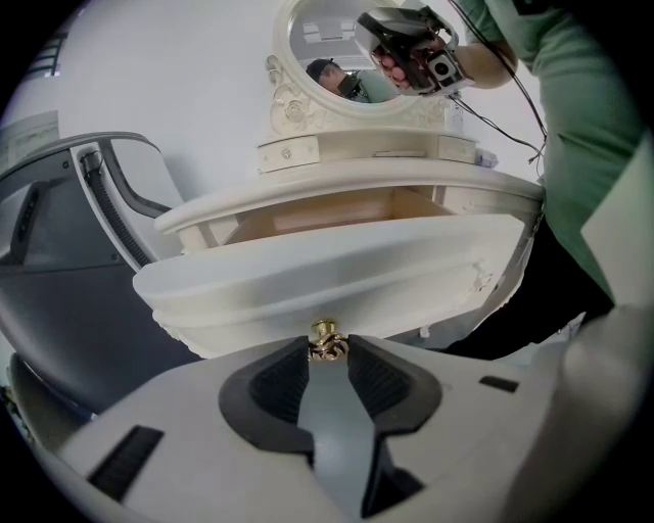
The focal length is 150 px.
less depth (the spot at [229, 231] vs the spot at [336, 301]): the spot at [336, 301]
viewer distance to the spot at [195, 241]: 22 cm
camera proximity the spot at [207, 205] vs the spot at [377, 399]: the spot at [377, 399]
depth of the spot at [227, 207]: 17 cm
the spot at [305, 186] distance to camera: 17 cm
